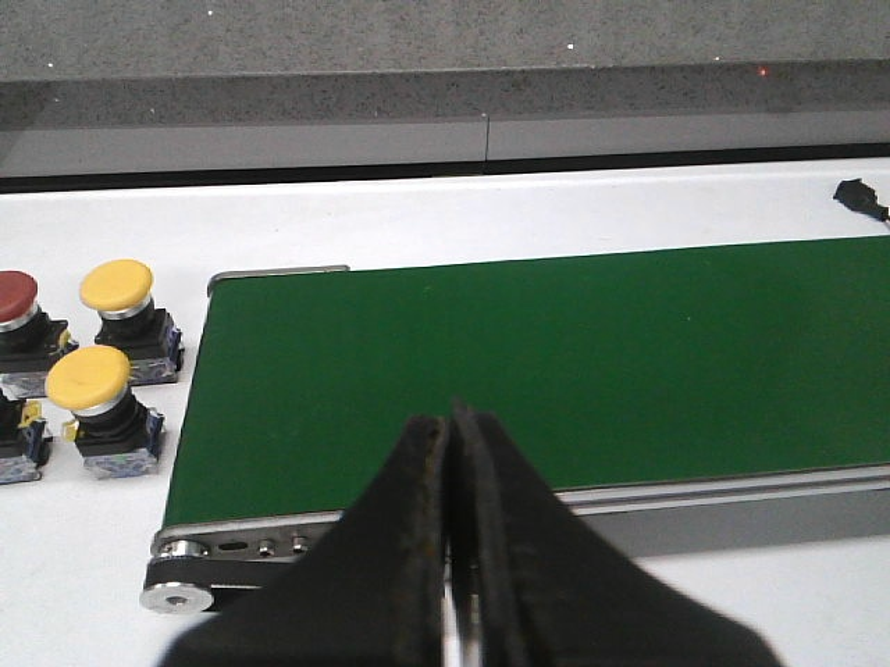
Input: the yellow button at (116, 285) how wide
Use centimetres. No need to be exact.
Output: 4
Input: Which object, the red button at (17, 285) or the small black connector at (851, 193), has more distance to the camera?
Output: small black connector
